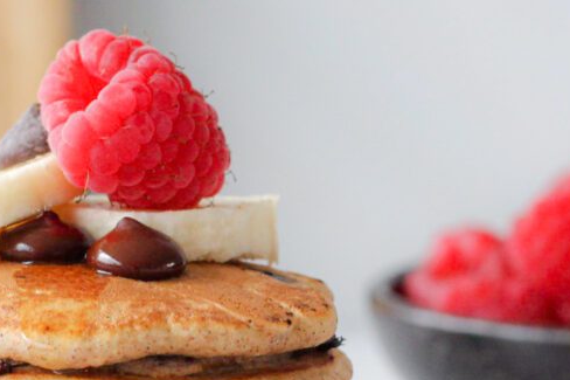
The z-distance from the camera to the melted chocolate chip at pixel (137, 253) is 14 inches.
